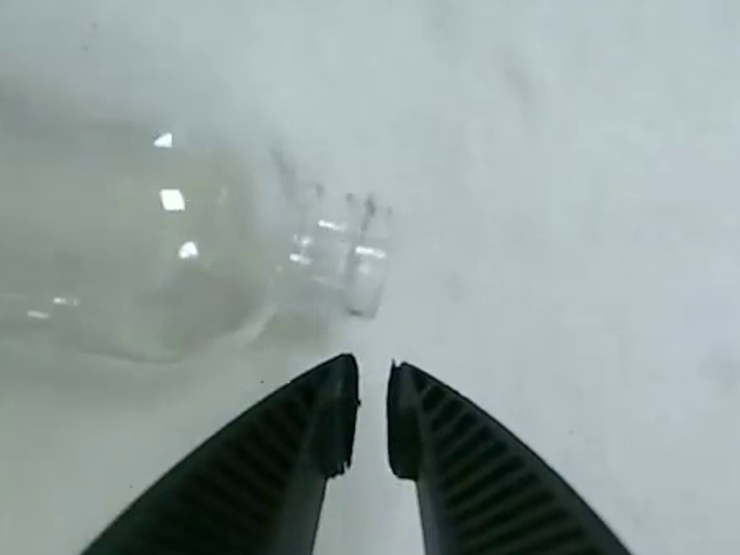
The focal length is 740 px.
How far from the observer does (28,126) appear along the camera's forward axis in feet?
0.479

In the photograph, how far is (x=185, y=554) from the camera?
9.0 cm

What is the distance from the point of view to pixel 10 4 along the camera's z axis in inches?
5.55

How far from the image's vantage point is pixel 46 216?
0.482 feet

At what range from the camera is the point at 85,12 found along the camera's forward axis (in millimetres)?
142
